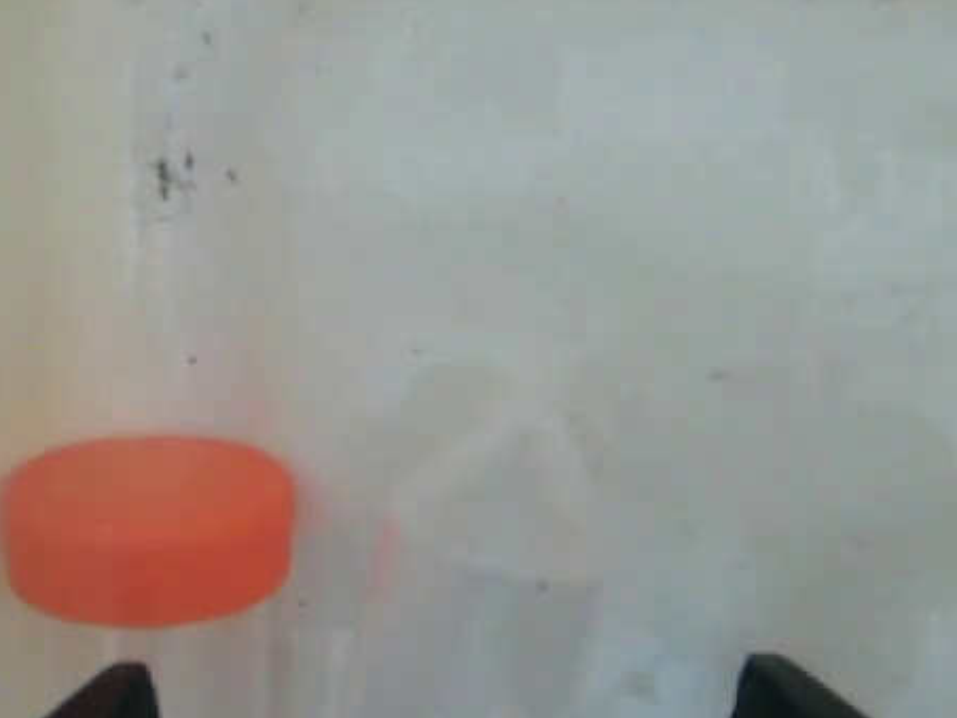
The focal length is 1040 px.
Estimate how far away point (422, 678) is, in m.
0.142
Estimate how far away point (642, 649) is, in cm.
13.3
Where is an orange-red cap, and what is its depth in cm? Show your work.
Pixel: (147, 526)
Endpoints: (1, 539), (293, 524)
Size in the image = sqrt((293 - 1)**2 + (539 - 524)**2) = 292 px
Actual size ~ 3.5 cm
Distance = focal length * actual size / size in the image = 1040 * 3.5 / 292 = 12.5 cm
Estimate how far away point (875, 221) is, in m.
0.116
